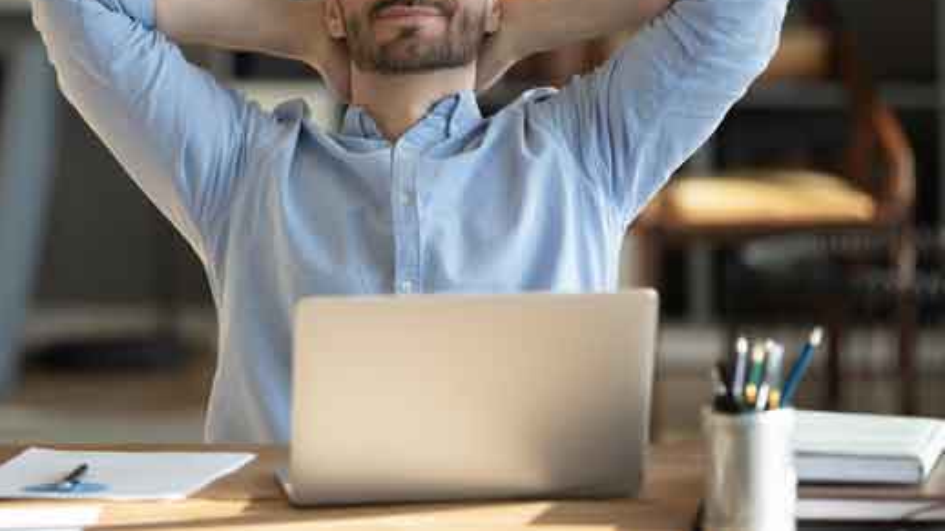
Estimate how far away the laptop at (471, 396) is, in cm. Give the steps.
Edge pixels: (291, 398), (653, 391)
Actual size across the view: about 27.2 cm
Size in the image = sqrt((653 - 291)^2 + (398 - 391)^2) = 362 px
Focal length: about 3200 px
Distance = focal length * actual size / size in the image = 3200 * 27.2 / 362 = 240.4 cm
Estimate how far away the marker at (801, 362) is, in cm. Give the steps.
Edge pixels: (819, 326), (781, 406)
Actual size across the view: about 6.6 cm
Size in the image = sqrt((819 - 781)^2 + (406 - 326)^2) = 89 px
Distance = focal length * actual size / size in the image = 3200 * 6.6 / 89 = 237.3 cm
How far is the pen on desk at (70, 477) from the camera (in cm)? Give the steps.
Edge pixels: (58, 488), (88, 464)
Actual size across the view: about 3.0 cm
Size in the image = sqrt((88 - 58)^2 + (488 - 464)^2) = 38 px
Distance = focal length * actual size / size in the image = 3200 * 3.0 / 38 = 252.6 cm
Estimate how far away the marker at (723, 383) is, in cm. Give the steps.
Edge pixels: (720, 359), (726, 412)
Actual size across the view: about 3.9 cm
Size in the image = sqrt((726 - 720)^2 + (412 - 359)^2) = 53 px
Distance = focal length * actual size / size in the image = 3200 * 3.9 / 53 = 235.5 cm
